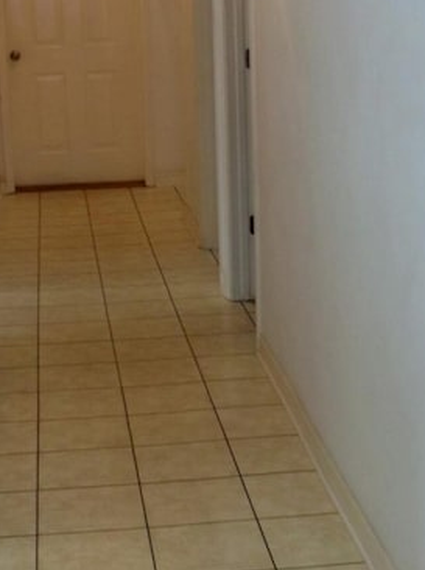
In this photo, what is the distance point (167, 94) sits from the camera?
26.7ft

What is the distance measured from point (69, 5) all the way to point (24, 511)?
5.24 metres

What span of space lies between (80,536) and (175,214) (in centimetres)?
412

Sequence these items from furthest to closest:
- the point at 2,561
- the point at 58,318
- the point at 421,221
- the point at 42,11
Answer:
the point at 42,11, the point at 58,318, the point at 2,561, the point at 421,221

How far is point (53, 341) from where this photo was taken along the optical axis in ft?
16.7

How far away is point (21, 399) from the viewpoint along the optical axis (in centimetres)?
446

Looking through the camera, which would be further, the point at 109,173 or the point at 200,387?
the point at 109,173

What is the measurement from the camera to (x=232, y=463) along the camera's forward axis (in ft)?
12.6

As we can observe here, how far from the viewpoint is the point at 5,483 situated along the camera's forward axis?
3.76 metres

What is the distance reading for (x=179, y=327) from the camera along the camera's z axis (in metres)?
5.21

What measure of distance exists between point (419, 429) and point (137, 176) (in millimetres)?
5942

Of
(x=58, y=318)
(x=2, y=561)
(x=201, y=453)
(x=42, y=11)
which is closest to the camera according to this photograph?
(x=2, y=561)

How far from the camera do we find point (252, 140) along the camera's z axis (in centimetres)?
477

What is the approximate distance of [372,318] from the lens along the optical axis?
3.09 metres

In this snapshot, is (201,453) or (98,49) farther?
(98,49)

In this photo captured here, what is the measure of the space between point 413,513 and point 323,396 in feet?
3.12

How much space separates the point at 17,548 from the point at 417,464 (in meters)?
1.15

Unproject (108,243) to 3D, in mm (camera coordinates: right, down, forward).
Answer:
(-553, -219, 6717)

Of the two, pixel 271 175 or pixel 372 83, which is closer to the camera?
pixel 372 83

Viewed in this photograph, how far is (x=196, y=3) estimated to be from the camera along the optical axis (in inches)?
251

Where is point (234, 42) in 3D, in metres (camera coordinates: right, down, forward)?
(0.09, -1.02, 5.33)

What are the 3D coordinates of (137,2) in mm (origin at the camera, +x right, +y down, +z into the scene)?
(-485, -1839, 8175)

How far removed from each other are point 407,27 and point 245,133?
2.90 metres
